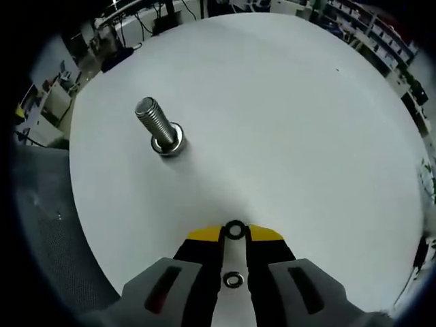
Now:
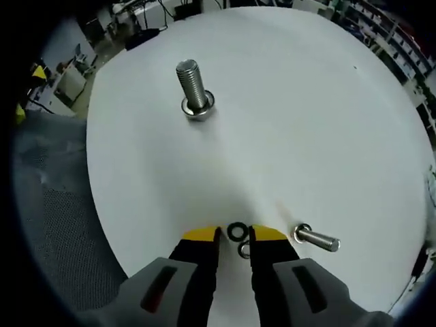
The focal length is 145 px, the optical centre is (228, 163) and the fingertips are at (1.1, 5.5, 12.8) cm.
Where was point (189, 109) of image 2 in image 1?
[159, 146]
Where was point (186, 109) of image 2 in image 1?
[156, 147]
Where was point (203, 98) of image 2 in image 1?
[171, 134]
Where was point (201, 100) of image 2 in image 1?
[169, 136]
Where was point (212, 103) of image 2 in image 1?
[181, 138]
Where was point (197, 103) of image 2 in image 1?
[167, 139]
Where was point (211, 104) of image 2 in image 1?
[180, 139]
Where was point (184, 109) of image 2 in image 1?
[155, 147]
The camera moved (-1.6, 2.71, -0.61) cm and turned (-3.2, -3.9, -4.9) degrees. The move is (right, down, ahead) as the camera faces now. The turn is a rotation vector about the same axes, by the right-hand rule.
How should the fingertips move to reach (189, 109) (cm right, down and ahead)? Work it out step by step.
Same point in image 1: (159, 146)
Lens distortion: too large to triangulate
Depth by eye ≈ 14.2 cm
Right of the camera ≈ -4.2 cm
Down from the camera ≈ -5.8 cm
Offset = (right, down, depth) - fingertips = (-4.2, -5.8, 14.2) - (1.1, 5.5, 12.8) = (-5.3, -11.3, 1.4) cm
Between the fingers? no
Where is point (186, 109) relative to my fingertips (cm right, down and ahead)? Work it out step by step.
Same point in image 1: (156, 147)
Lens distortion: too large to triangulate
Depth by eye ≈ 14.2 cm
Right of the camera ≈ -4.6 cm
Down from the camera ≈ -5.8 cm
Offset = (right, down, depth) - fingertips = (-4.6, -5.8, 14.2) - (1.1, 5.5, 12.8) = (-5.7, -11.3, 1.4) cm
Between the fingers? no
